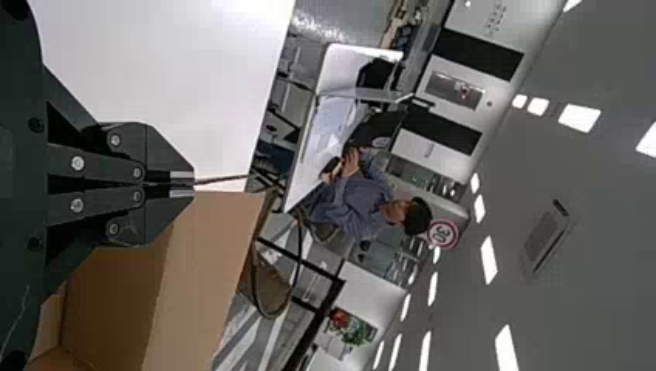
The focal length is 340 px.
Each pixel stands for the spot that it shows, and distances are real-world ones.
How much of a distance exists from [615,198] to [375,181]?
240.2 centimetres

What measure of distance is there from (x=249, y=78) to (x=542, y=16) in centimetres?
1078.0

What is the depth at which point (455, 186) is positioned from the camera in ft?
34.703

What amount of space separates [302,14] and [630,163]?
311.8 cm

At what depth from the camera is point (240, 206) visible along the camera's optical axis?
0.291 metres

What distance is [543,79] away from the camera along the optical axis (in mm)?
7172

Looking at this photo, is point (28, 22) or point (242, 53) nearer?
point (28, 22)

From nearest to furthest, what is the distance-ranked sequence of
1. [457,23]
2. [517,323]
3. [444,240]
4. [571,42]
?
[517,323]
[444,240]
[571,42]
[457,23]

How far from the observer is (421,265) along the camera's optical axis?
11.788 metres

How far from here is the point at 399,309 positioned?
1102.4 cm

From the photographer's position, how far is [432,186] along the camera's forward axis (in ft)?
35.583

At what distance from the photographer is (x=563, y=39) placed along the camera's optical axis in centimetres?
712.7

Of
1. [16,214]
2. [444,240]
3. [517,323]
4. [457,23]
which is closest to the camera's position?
[16,214]

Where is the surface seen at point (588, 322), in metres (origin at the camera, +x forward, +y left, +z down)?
(2.553, -2.004, 1.066)

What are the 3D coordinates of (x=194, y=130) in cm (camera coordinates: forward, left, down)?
(39.6, 15.9, -6.4)

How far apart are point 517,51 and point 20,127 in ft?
35.966

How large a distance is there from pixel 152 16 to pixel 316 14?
225.7 centimetres

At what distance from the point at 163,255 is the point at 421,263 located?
12.422 m

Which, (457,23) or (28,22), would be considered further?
(457,23)

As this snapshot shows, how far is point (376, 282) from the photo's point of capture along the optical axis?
1219.1 centimetres

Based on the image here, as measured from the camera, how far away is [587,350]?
243.4cm

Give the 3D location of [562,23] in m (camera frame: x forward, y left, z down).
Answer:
(7.857, -5.546, -3.812)

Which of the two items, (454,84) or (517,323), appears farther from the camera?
(454,84)
